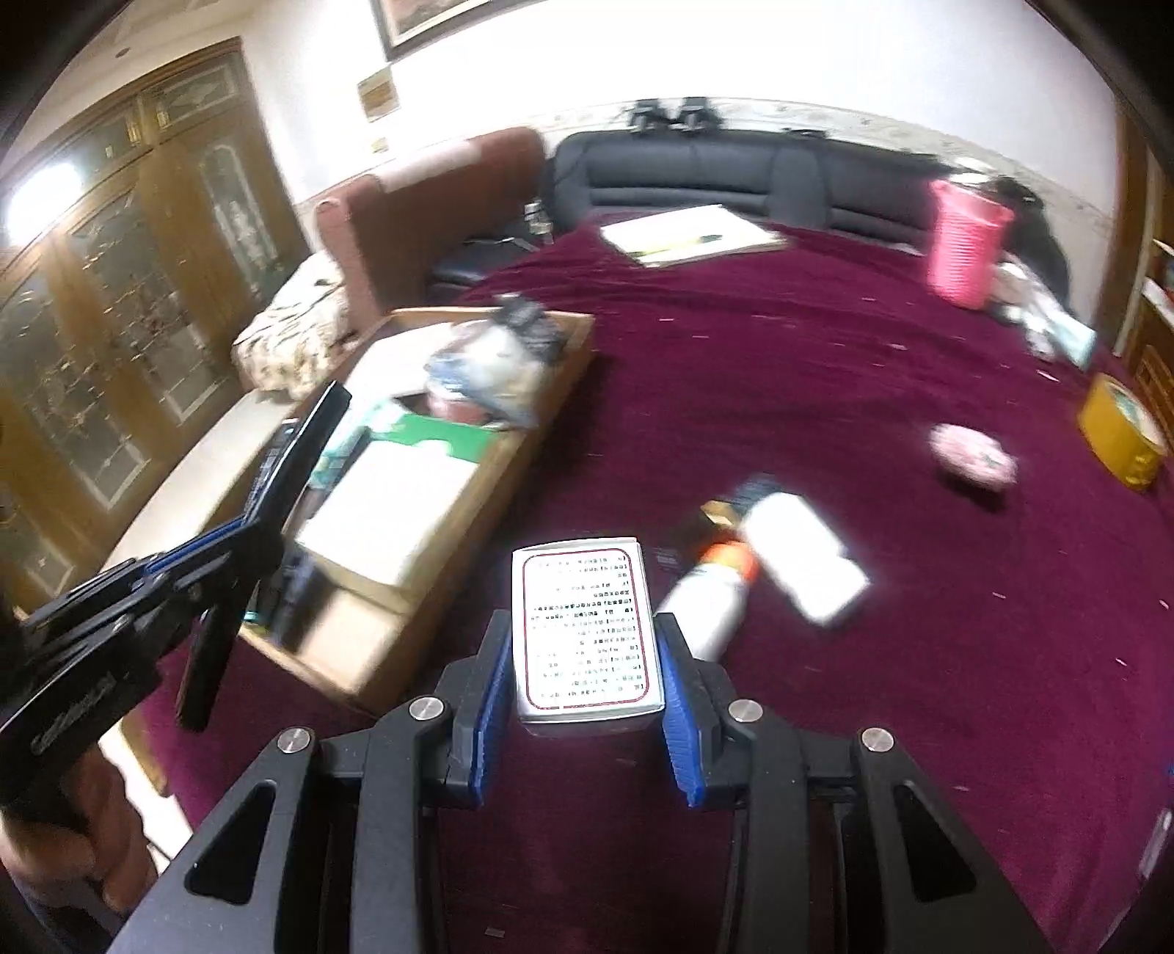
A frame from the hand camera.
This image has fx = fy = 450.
Does the maroon cloth at (880, 382) come after or before the image centre in a left-to-right scan?

After.

If something struck the maroon cloth at (880, 382) on its left as seen in the photo, would the maroon cloth at (880, 382) move toward the middle or the edge of the frame?

The edge.

If the camera pans steadily, which direction, left or right, makes the white tube at (803, 553) drop out of view soonest?

Left.

